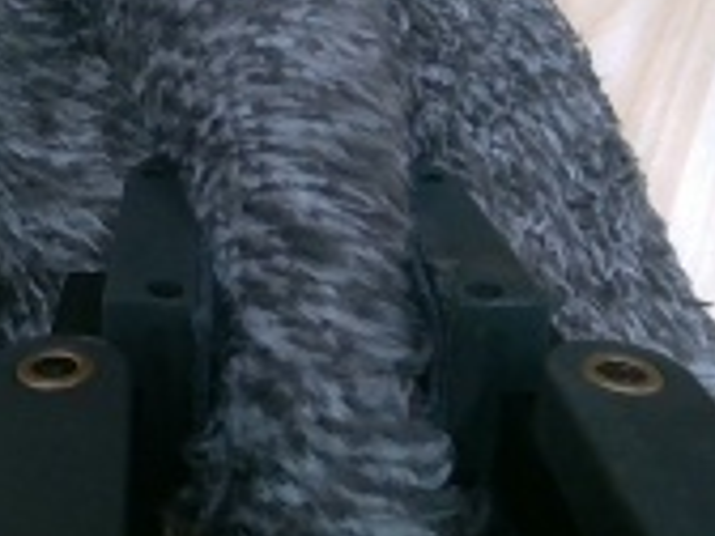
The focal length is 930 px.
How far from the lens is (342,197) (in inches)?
3.70

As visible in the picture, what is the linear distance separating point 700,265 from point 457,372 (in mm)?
69

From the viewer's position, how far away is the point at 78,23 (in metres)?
0.121

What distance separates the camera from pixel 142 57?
10.9cm

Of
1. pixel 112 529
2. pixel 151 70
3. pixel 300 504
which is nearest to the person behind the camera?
pixel 112 529

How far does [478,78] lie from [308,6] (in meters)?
0.028

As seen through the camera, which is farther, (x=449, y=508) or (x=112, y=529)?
(x=449, y=508)

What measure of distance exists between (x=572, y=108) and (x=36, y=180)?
0.071 meters

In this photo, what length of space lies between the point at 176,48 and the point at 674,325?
0.213ft

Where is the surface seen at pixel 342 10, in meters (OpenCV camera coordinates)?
(-0.002, -0.031, 0.108)

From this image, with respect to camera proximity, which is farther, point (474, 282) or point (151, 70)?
point (151, 70)

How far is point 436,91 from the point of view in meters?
0.120

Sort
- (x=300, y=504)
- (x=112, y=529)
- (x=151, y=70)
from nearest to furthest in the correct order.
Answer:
(x=112, y=529), (x=300, y=504), (x=151, y=70)

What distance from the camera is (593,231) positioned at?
11.7 centimetres

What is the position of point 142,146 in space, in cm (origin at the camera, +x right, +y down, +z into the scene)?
(-2.6, -1.4, 10.8)

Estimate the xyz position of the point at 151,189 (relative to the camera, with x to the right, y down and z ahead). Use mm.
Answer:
(-22, -8, 96)

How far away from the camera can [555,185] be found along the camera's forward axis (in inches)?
4.67

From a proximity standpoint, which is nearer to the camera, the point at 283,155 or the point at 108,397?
the point at 108,397

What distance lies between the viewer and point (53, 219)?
10.1cm

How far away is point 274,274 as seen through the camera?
9.1 cm

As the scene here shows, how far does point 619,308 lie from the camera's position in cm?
11.0
